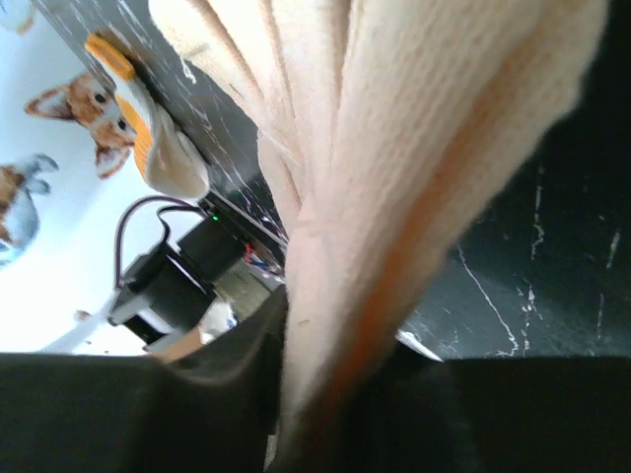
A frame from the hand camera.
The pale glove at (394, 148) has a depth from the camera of 59 mm.
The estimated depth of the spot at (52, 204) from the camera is 598 mm.
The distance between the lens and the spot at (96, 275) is 686 mm.
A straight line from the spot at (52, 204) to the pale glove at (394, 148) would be 686 mm long.
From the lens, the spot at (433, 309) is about 174 mm away.
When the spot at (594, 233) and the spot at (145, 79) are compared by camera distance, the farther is the spot at (145, 79).
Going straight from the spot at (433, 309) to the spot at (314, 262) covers 113 mm.
